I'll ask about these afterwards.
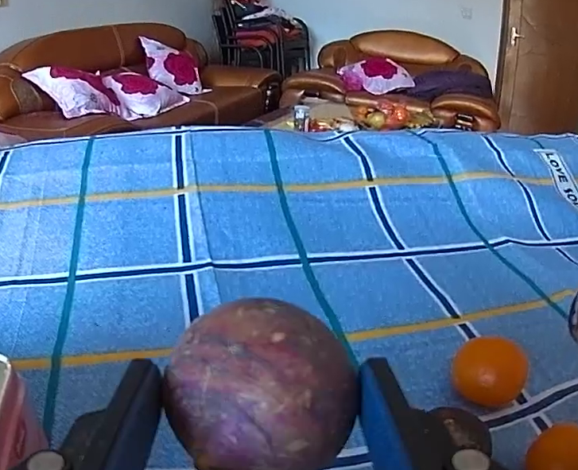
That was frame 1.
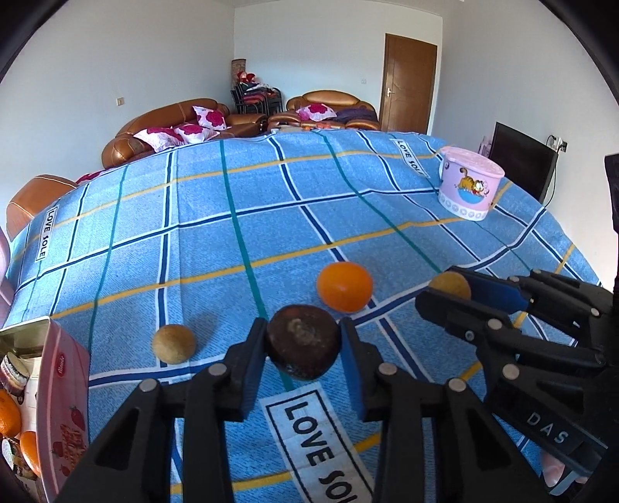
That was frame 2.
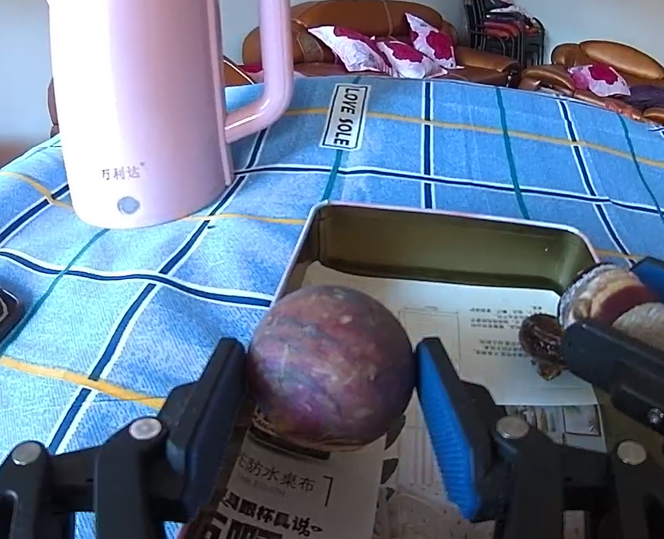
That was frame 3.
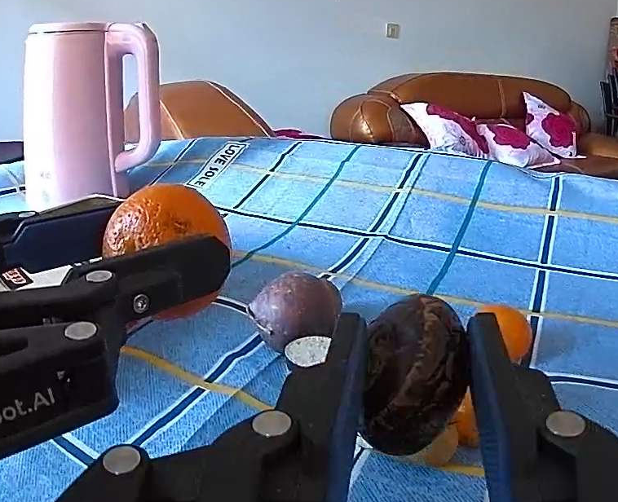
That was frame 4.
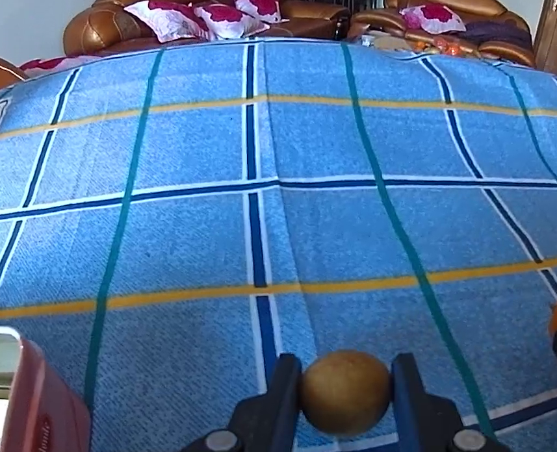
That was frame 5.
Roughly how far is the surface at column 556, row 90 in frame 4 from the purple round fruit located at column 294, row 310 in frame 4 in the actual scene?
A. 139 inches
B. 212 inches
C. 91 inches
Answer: A
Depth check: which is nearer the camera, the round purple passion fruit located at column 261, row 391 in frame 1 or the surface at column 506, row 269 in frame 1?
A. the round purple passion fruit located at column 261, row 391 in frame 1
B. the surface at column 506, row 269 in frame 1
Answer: A
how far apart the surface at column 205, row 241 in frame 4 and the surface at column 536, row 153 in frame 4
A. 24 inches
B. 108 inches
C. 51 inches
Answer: B
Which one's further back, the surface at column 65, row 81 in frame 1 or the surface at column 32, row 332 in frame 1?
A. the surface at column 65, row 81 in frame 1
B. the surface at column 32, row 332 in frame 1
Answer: A
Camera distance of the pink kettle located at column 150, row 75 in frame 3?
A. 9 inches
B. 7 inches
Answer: A
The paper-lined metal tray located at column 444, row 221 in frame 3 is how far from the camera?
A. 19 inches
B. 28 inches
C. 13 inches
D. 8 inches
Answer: D
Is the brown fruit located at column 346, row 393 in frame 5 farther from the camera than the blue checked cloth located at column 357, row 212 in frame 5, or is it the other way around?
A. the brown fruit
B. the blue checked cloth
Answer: B
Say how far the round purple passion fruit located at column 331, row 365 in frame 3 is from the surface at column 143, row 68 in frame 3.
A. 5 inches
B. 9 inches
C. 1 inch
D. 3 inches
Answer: B
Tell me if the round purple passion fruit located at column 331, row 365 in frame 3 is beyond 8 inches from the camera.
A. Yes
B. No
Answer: B
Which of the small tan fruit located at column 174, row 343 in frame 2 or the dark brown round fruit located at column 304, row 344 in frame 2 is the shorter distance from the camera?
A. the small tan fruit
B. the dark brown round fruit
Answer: B
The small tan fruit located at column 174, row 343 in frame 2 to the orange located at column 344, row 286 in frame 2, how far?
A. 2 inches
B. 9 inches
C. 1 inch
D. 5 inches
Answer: D
